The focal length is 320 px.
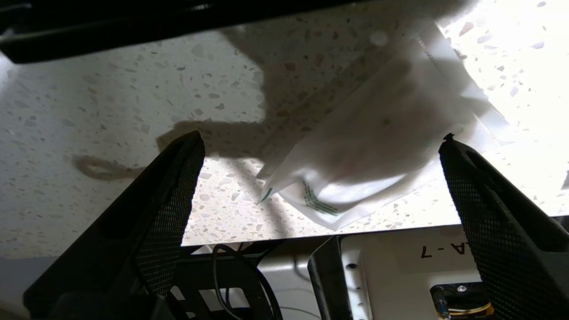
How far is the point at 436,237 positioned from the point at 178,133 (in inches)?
9.88

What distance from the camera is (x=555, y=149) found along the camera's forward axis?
0.14 meters

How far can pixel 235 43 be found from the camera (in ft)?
0.35

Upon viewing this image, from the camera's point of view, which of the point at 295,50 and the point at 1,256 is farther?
the point at 1,256

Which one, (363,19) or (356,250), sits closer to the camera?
(363,19)

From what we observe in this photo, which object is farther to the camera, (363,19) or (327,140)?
(327,140)

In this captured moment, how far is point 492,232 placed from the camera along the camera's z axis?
0.296ft

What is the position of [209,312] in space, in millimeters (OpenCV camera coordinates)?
(-90, 181, 387)

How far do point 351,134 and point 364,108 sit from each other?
0.50 inches

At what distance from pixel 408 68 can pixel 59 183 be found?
17.4cm

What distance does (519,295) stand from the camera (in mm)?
78

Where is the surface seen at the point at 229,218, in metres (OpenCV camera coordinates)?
(-0.031, 0.033, 0.186)

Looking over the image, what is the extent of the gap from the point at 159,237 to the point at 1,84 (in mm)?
97

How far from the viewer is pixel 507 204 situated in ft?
0.29

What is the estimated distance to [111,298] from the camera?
63 millimetres

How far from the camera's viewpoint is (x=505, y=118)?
12.5 cm

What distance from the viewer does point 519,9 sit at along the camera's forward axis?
0.312 feet

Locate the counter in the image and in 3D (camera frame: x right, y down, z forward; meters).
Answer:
(102, 109), at (-0.073, -0.020, 0.131)
